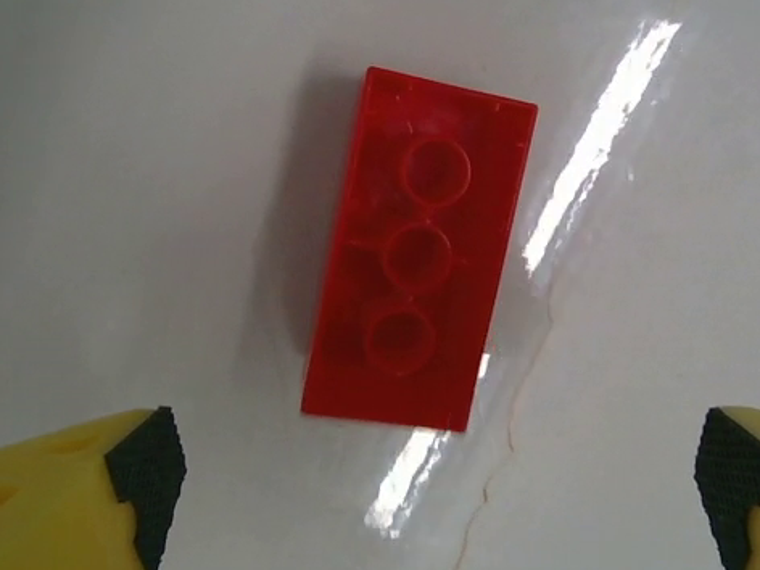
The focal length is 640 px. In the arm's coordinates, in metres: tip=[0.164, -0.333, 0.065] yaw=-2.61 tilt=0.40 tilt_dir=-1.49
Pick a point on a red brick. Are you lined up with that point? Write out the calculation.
Red brick: at (419, 248)
Where the gripper would land: (410, 379)
Offset right in the image ≈ 0.003 m
Offset up in the image ≈ 0.024 m
Image right, in the arm's axes = (cos(yaw), sin(yaw)) = (cos(-2.61), sin(-2.61)) = (-0.862, -0.507)
Image up, in the arm's axes = (-sin(yaw), cos(yaw)) = (0.507, -0.862)
Move = offset right · image right + offset up · image up = 0.003 · (-0.862, -0.507) + 0.024 · (0.507, -0.862) = (0.010, -0.022) m
Goal = tip + move = (0.164, -0.333) + (0.010, -0.022) = (0.174, -0.355) m
Distance to move = √(0.010² + (-0.022)²) = 0.024 m
Lined up (within 0.02 m)? 0.024 ≥ 0.02, so no
